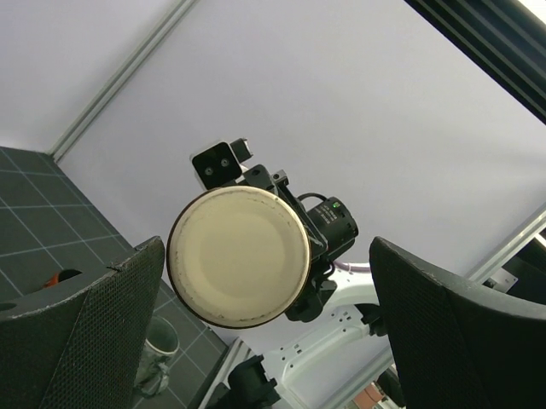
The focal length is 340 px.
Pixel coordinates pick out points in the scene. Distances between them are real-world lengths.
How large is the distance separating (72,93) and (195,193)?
0.40 meters

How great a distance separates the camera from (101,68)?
33.23 inches

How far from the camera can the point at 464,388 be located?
7.9cm

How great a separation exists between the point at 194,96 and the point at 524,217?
2.872 feet

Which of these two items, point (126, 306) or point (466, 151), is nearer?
point (126, 306)

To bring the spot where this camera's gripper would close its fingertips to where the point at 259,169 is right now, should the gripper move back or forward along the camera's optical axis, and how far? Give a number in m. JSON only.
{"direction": "forward", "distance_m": 0.161}

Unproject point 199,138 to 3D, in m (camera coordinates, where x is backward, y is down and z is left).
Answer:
(-0.887, -0.180, 0.198)

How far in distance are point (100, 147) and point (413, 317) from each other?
99.4 centimetres

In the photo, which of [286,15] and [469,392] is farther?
[286,15]

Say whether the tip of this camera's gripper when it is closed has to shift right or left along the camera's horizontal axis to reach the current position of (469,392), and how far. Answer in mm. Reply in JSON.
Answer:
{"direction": "right", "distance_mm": 49}

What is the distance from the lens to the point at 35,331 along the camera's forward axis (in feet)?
0.22

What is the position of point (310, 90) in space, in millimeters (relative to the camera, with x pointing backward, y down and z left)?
(-846, -293, -92)

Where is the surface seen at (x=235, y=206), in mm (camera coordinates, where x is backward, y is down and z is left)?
(-152, 0, 17)

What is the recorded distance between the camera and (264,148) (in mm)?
865

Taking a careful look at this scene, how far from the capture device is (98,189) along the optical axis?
3.046 feet

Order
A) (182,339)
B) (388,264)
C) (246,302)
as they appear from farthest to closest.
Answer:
(182,339) > (246,302) > (388,264)

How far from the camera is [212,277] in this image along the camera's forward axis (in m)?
0.15

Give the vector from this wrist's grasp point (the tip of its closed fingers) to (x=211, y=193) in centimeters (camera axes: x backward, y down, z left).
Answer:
(-0.4, -2.4, 2.5)

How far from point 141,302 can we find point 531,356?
4.57 inches

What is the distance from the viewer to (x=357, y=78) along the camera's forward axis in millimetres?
830

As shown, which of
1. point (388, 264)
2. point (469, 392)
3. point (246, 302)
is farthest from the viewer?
point (246, 302)

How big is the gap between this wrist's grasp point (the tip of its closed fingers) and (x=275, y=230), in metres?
0.009

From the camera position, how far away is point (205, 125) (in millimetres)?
884

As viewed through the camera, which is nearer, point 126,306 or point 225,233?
point 126,306

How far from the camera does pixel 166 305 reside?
0.78m

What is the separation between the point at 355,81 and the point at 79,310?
2.813ft

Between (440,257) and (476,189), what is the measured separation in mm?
186
